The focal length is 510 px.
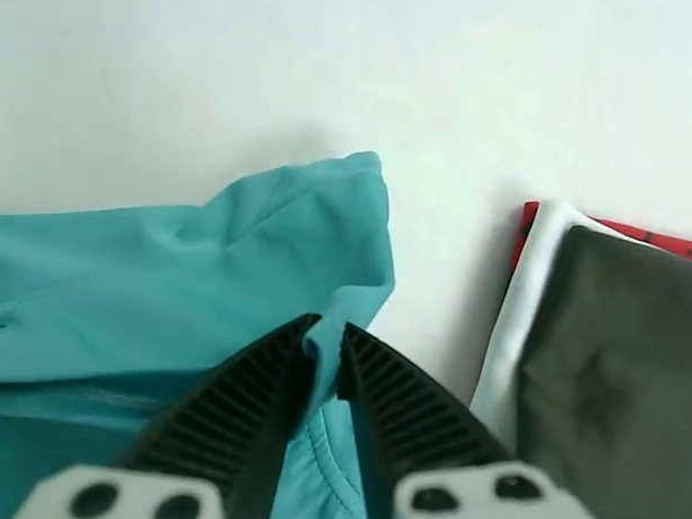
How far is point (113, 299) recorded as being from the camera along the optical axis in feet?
0.651

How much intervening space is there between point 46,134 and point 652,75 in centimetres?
28.9

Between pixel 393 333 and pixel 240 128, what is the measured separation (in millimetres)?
119

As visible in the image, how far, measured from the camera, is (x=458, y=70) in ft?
0.805

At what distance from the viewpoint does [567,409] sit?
0.609 ft

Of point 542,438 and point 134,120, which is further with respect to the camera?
point 134,120

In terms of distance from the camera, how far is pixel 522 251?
0.228 m

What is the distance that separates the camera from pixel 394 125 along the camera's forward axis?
0.242 meters

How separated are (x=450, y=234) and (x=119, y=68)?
0.173m

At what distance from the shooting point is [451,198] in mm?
240

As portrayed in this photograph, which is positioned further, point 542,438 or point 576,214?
point 576,214

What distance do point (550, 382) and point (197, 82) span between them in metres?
0.202

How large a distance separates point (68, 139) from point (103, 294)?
8.7 centimetres

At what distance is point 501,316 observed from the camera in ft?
0.698

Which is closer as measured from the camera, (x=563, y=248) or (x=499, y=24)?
(x=563, y=248)

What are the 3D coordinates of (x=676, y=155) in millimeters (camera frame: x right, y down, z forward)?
(158, -50, 244)

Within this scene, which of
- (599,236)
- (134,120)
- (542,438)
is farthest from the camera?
(134,120)

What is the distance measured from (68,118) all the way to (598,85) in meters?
0.250

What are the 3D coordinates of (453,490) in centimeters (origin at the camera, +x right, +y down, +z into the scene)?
(1.6, 3.3, 7.4)

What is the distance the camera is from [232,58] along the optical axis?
24.3 centimetres

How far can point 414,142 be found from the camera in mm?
242

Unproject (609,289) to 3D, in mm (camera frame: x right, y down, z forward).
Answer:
(104, 12, 201)

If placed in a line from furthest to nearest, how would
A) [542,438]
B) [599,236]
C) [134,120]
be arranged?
[134,120], [599,236], [542,438]
